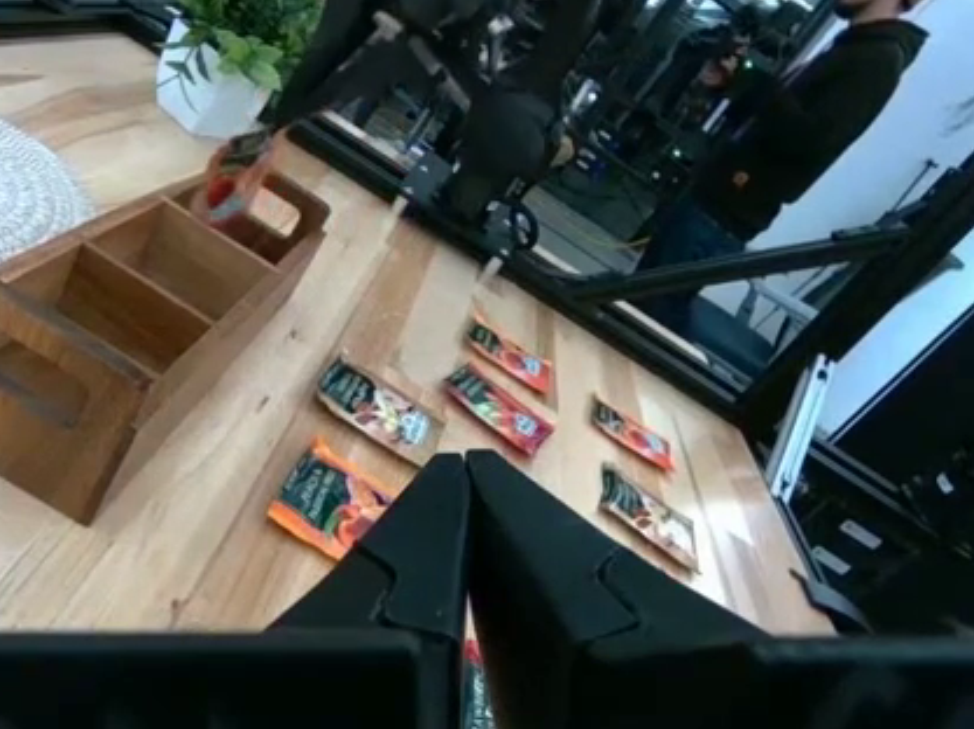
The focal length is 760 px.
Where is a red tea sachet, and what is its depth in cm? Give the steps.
Location: (522, 428)
Edges: (451, 374), (540, 441)
Size in the image = √((540 − 451)² + (441 − 374)²) = 111 px
Physical size ≈ 7.5 cm
Distance = focal length × physical size ÷ size in the image = 760 × 7.5 ÷ 111 = 51.4 cm
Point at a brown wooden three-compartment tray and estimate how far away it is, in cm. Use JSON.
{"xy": [75, 346], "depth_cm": 23.9}
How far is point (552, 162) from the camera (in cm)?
69.0
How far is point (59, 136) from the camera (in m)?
0.483
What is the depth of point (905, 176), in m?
3.326
